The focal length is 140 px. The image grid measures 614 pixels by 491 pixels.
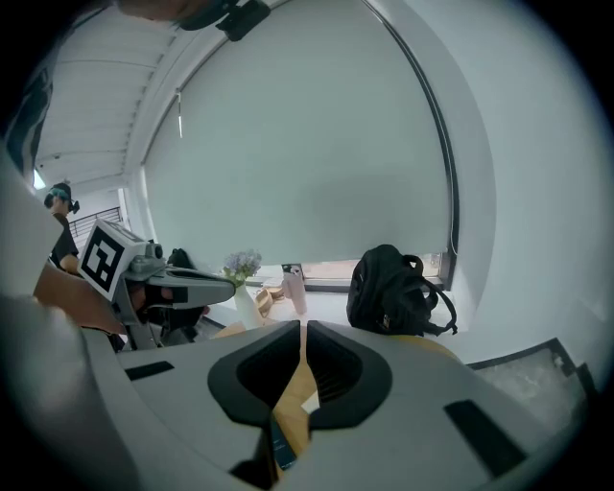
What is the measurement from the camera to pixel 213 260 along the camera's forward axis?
1.25 meters

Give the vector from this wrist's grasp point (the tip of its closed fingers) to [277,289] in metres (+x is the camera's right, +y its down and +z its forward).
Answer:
(-0.175, 0.224, 0.854)

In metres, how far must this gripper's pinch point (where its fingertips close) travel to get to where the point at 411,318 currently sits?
0.47

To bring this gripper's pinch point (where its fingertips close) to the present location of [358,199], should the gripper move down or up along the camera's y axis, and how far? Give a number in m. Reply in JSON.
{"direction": "up", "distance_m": 0.268}

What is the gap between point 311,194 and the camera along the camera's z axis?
669 mm

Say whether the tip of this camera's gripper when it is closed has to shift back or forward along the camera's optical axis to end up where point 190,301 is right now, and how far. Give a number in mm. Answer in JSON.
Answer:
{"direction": "forward", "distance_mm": 53}

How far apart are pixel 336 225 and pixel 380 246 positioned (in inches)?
8.96

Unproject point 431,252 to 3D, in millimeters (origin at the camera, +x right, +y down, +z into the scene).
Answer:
(578, 18, 535)

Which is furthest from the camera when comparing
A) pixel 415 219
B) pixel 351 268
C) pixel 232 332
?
pixel 351 268

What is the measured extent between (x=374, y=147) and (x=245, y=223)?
838 millimetres

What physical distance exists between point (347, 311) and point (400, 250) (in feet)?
1.20

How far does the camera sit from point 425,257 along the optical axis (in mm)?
571

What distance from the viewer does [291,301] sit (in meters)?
0.88

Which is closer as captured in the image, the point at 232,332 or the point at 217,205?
the point at 232,332

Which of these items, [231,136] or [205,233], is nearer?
[231,136]

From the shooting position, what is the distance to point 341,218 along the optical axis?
656 mm

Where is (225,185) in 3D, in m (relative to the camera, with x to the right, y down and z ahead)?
(-0.528, -0.427, 0.860)

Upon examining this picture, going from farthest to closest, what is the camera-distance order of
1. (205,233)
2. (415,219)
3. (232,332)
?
(205,233), (232,332), (415,219)

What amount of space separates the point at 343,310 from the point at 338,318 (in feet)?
0.22

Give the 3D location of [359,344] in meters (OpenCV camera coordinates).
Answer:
(0.029, 0.051, 0.066)

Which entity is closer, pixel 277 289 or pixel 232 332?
pixel 232 332

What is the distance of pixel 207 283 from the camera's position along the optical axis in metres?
0.18

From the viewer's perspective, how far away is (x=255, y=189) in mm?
780

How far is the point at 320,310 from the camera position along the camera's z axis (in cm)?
75.4

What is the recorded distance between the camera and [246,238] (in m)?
0.95

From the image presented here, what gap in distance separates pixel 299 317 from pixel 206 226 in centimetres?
106.5

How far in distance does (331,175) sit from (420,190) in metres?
0.39
